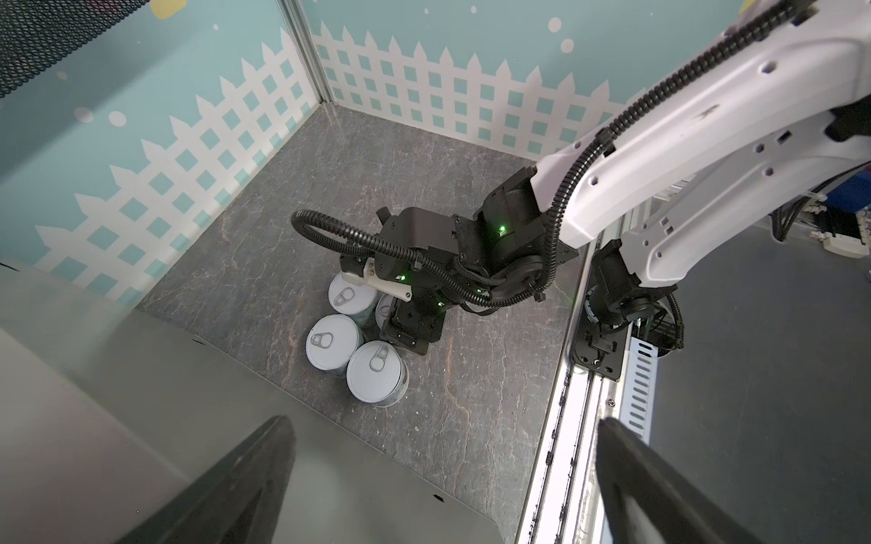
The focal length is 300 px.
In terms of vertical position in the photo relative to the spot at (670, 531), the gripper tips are further up.
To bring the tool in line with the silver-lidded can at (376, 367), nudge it left.
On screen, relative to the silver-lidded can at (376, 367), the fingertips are lower.
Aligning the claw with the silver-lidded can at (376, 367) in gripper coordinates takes 0.083 metres to the left and 0.214 metres down.
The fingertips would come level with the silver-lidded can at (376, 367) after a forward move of 0.247 metres.
